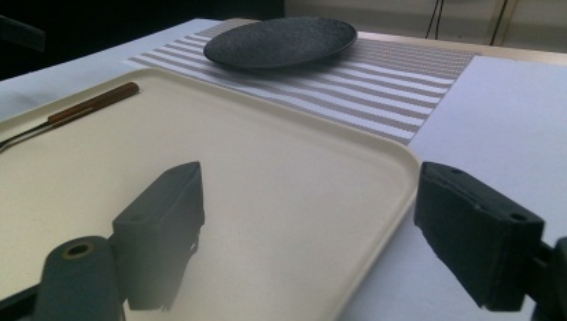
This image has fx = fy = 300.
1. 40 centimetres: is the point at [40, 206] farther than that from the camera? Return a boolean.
False
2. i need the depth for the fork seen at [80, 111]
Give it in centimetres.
32.0
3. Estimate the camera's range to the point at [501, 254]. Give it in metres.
0.063
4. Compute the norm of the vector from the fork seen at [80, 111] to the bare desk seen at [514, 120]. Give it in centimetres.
41.6
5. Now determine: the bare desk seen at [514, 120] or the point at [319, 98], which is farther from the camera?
point at [319, 98]
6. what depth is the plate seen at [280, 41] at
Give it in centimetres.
43.9
